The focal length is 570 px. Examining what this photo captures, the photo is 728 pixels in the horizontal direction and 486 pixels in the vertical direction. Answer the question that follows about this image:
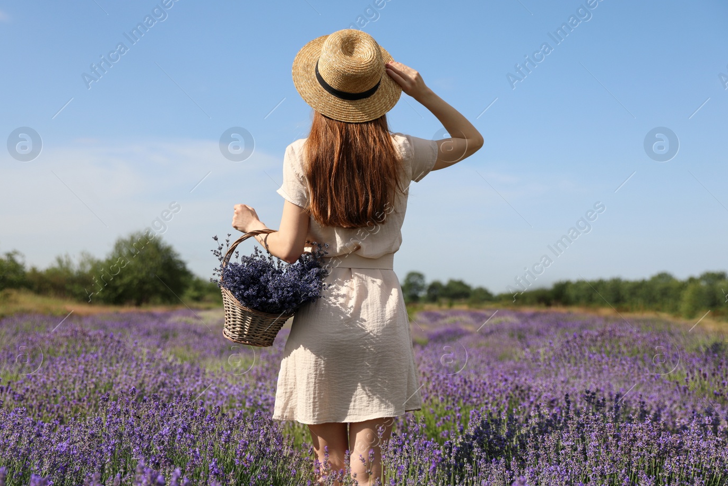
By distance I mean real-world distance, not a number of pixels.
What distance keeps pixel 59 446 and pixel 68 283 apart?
57.4ft

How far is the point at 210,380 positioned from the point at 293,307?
279cm

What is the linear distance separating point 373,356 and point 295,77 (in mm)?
1253

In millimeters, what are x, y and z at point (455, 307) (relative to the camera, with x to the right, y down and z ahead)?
(2953, 2106, 18563)

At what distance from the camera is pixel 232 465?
8.69 ft

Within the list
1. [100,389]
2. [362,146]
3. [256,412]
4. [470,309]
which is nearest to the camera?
[362,146]

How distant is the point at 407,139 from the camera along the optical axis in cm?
236

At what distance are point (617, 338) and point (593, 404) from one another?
425cm

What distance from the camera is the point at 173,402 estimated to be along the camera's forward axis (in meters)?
3.26

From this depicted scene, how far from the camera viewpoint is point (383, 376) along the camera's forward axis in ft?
7.76

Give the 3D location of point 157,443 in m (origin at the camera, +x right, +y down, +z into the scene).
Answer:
(-0.93, 0.90, 2.52)

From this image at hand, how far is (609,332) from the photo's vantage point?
7.82 meters

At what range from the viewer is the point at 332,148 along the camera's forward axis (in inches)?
89.1

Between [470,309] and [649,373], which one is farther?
[470,309]

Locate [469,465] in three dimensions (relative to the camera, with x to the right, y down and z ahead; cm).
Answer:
(53, 111, 285)

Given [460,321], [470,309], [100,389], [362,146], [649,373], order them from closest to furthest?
[362,146]
[100,389]
[649,373]
[460,321]
[470,309]

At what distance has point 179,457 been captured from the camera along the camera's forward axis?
8.19 ft

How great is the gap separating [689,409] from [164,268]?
21.5 m

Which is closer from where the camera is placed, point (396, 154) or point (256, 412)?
point (396, 154)

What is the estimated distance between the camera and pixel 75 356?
550 cm

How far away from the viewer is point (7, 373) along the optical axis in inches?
186

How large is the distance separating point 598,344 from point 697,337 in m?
1.45

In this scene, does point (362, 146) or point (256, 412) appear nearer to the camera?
point (362, 146)
